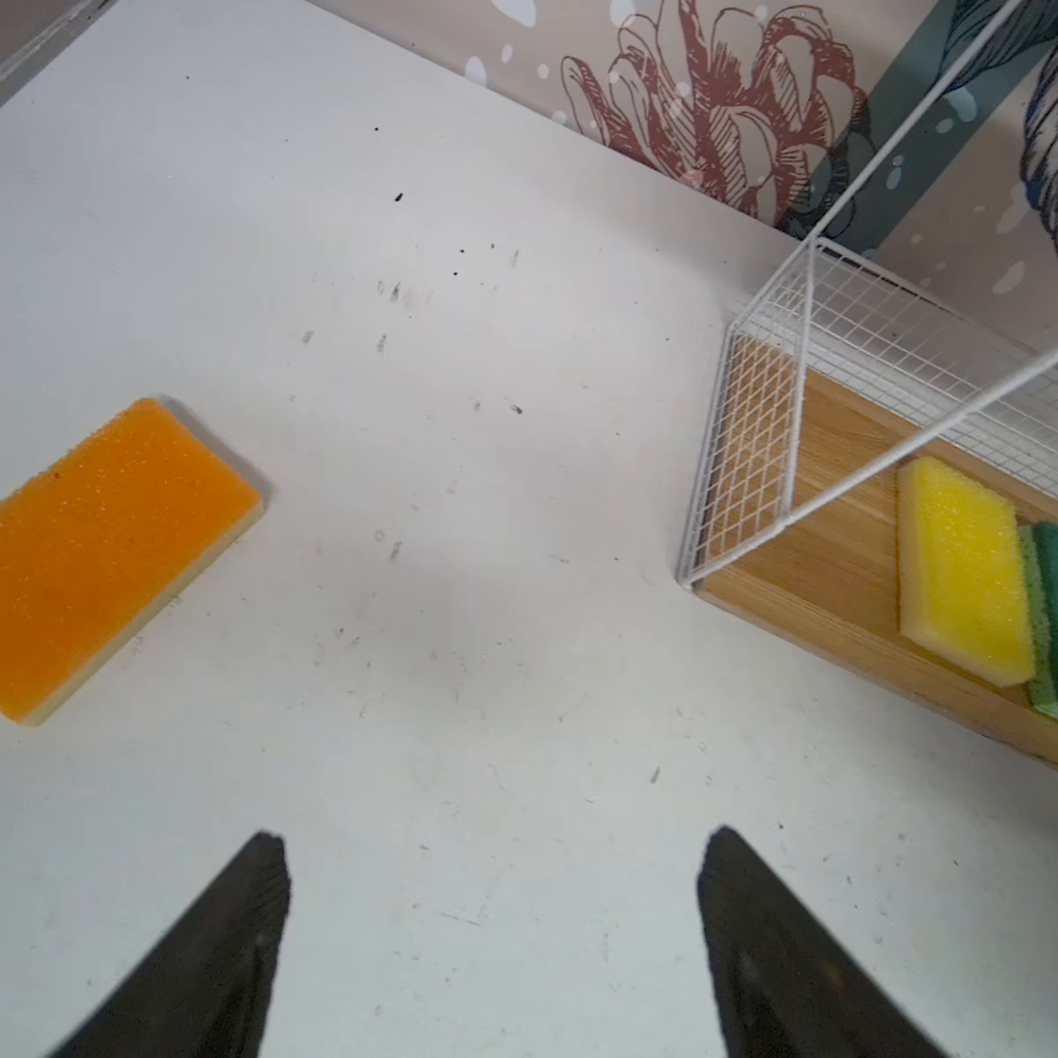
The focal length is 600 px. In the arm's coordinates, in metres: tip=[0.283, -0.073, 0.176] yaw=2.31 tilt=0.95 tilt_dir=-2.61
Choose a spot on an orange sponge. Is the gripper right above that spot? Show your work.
Orange sponge: pixel (55, 575)
Going straight down, the gripper lands at: (368, 842)
Gap right in the picture ≈ -0.129 m
Gap up in the picture ≈ 0.087 m
Picture right, in the arm's axes = (cos(yaw), sin(yaw)) = (cos(2.31), sin(2.31)) = (-0.674, 0.739)
Picture up, in the arm's axes = (-sin(yaw), cos(yaw)) = (-0.739, -0.674)
Move = gap right * picture right + gap up * picture up = -0.129 * (-0.674, 0.739) + 0.087 * (-0.739, -0.674) = (0.023, -0.154) m
New position = tip + move = (0.283, -0.073) + (0.023, -0.154) = (0.306, -0.227) m
Length of the move = sqrt(0.023^2 + (-0.154)^2) = 0.156 m
Lined up (within 0.02 m)? 0.156 >= 0.02, so no
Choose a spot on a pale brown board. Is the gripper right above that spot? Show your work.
Pale brown board: pixel (814, 585)
Going straight down, the gripper lands at: (368, 842)
Gap right in the picture ≈ 0.234 m
Gap up in the picture ≈ 0.117 m
Picture right, in the arm's axes = (cos(yaw), sin(yaw)) = (cos(2.31), sin(2.31)) = (-0.674, 0.739)
Picture up, in the arm's axes = (-sin(yaw), cos(yaw)) = (-0.739, -0.674)
Move = gap right * picture right + gap up * picture up = 0.234 * (-0.674, 0.739) + 0.117 * (-0.739, -0.674) = (-0.244, 0.094) m
New position = tip + move = (0.283, -0.073) + (-0.244, 0.094) = (0.039, 0.021) m
Length of the move = sqrt((-0.244)^2 + 0.094^2) = 0.261 m
Lined up (within 0.02 m)? 0.261 >= 0.02, so no
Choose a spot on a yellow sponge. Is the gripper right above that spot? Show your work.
Yellow sponge: pixel (961, 556)
Going straight down, the gripper lands at: (368, 842)
Gap right in the picture ≈ 0.324 m
Gap up in the picture ≈ 0.135 m
Picture right, in the arm's axes = (cos(yaw), sin(yaw)) = (cos(2.31), sin(2.31)) = (-0.674, 0.739)
Picture up, in the arm's axes = (-sin(yaw), cos(yaw)) = (-0.739, -0.674)
Move = gap right * picture right + gap up * picture up = 0.324 * (-0.674, 0.739) + 0.135 * (-0.739, -0.674) = (-0.318, 0.148) m
New position = tip + move = (0.283, -0.073) + (-0.318, 0.148) = (-0.035, 0.075) m
Length of the move = sqrt((-0.318)^2 + 0.148^2) = 0.351 m
Lined up (within 0.02 m)? 0.351 >= 0.02, so no
